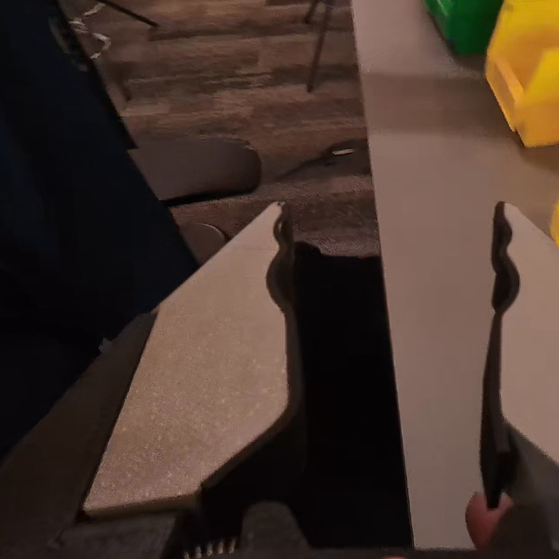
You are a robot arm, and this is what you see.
**distance from point [327, 187] to point [344, 18] in meters? Round it. Digits only.**
1.1

**What distance separates point [327, 187] from the camera in meters? Round it. Digits only.**
1.5

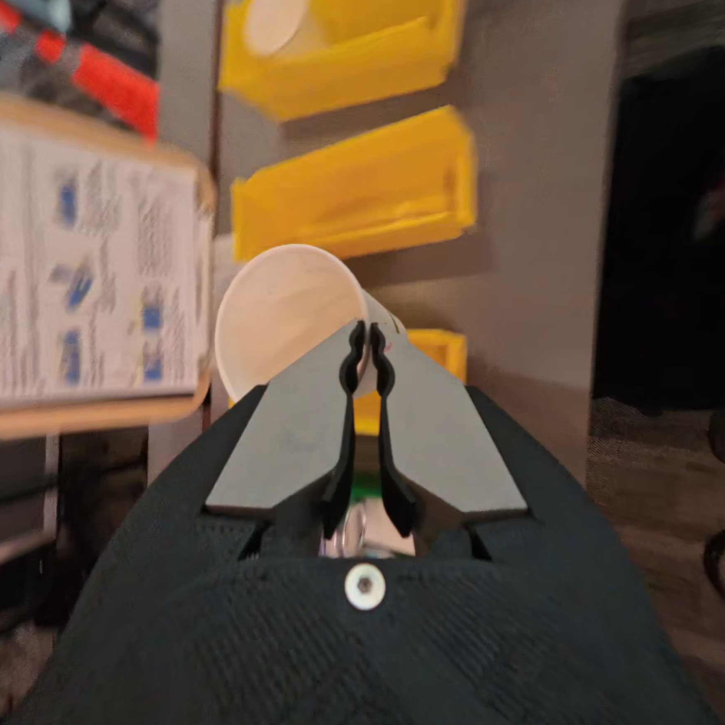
**distance from point [153, 169] to point [610, 368] in meters? Round it. Digits only.**
0.7

**What distance separates point [686, 384] from the camera in meters? Round it. Digits only.**
0.5

